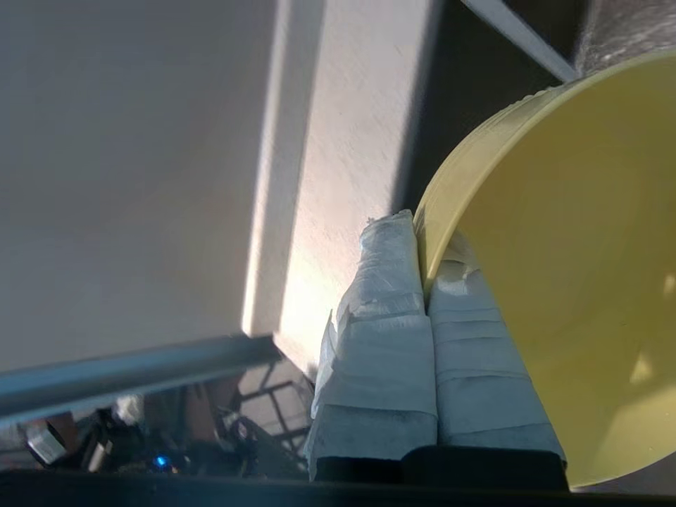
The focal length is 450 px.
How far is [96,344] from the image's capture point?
0.494 meters

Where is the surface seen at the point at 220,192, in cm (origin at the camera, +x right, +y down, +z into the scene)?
(-12.7, -6.6, 50.6)

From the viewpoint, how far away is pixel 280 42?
48.0 cm

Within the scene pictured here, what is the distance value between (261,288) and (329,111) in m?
0.221

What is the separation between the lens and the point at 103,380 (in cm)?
50.8

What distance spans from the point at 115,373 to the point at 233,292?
15.2 centimetres

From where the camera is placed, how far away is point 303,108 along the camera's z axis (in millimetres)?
497

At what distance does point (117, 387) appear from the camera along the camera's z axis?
1.701 ft

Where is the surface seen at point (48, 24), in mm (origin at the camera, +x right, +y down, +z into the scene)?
(-234, -186, 385)

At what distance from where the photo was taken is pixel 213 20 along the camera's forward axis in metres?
0.445

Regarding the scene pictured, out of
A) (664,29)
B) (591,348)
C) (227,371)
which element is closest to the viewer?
(591,348)

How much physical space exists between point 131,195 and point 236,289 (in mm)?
160

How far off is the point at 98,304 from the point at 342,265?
0.252m

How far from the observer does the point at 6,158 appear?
400 mm

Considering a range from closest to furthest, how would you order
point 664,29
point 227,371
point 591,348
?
1. point 591,348
2. point 664,29
3. point 227,371

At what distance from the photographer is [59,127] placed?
412 millimetres

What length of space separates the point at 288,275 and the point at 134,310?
16.9 centimetres

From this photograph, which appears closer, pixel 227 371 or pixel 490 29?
pixel 490 29

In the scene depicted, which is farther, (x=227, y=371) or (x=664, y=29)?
(x=227, y=371)

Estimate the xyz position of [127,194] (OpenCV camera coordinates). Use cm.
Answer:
(-20.4, -5.7, 45.9)

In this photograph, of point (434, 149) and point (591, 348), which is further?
point (434, 149)

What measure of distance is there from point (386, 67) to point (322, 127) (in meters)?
0.103

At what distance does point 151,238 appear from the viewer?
48.4 cm
